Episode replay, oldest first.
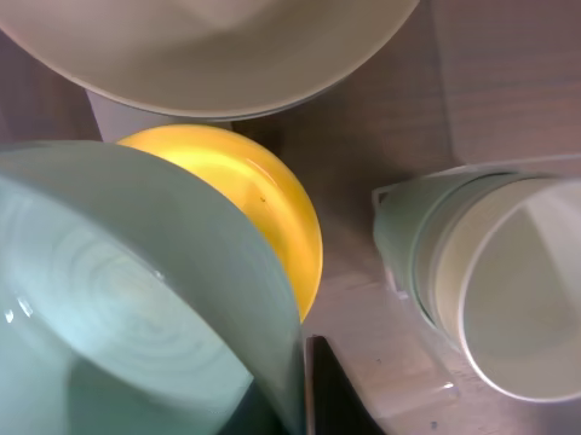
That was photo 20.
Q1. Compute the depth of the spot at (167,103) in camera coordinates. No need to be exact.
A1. 157 millimetres

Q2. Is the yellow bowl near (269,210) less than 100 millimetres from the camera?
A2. no

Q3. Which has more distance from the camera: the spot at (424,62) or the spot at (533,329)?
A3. the spot at (424,62)

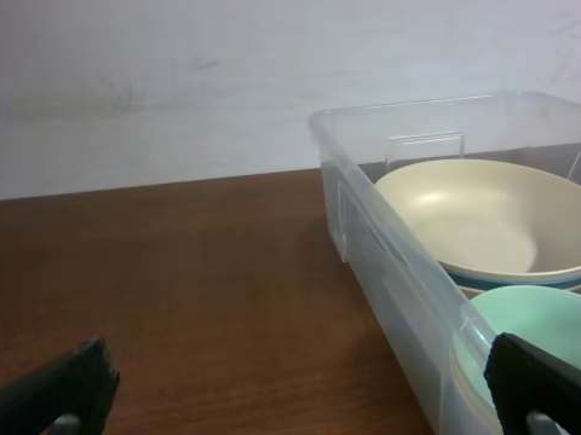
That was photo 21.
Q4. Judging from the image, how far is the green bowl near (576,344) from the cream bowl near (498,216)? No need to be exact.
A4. 178 millimetres

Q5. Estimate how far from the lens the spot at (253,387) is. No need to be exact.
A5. 288 millimetres

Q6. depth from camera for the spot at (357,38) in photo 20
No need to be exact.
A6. 167 millimetres

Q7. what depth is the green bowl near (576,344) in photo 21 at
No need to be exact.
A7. 244 millimetres

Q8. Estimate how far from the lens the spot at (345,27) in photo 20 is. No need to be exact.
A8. 178 millimetres

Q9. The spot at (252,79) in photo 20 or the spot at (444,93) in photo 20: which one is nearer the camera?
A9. the spot at (252,79) in photo 20

